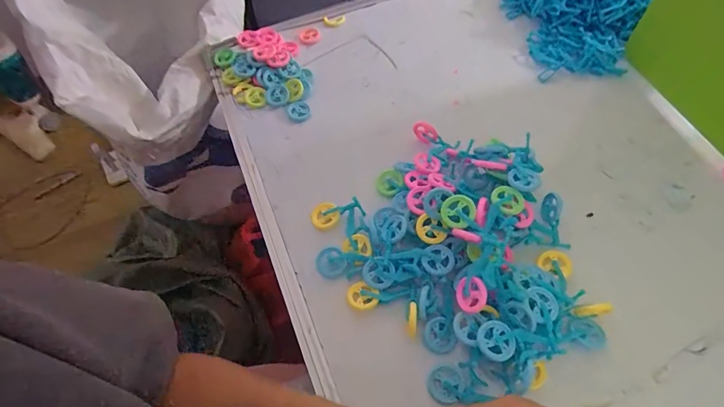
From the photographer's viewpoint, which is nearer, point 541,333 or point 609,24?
point 541,333

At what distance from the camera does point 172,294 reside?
0.724 metres

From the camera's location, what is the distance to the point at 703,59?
1.501 ft

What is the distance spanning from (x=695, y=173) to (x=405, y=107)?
0.317m

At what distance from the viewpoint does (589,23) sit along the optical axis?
50.2 centimetres

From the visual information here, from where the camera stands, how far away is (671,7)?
435 mm

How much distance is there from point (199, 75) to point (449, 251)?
16.37 inches

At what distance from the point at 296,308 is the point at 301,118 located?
23.4cm

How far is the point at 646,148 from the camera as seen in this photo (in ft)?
1.433

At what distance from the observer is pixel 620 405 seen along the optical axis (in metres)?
0.318

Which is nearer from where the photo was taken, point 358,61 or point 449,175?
point 449,175

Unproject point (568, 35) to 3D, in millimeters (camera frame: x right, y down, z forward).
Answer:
(264, -215, 511)

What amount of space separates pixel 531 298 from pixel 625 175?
7.93 inches

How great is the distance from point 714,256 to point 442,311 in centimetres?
27.0

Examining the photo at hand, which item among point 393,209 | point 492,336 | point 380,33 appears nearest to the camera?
point 492,336

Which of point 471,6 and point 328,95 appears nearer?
point 328,95

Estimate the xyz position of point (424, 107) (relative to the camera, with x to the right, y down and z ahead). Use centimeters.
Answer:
(7.5, -11.5, 48.1)

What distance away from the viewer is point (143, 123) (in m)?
0.507

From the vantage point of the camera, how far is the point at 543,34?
52.3 centimetres

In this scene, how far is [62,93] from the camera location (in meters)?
0.515

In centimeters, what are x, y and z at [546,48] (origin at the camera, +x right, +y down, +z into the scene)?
(24.0, -20.0, 51.6)

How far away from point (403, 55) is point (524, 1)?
193mm

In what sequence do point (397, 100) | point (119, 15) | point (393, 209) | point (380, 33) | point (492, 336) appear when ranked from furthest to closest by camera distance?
point (119, 15) > point (380, 33) > point (397, 100) > point (393, 209) > point (492, 336)
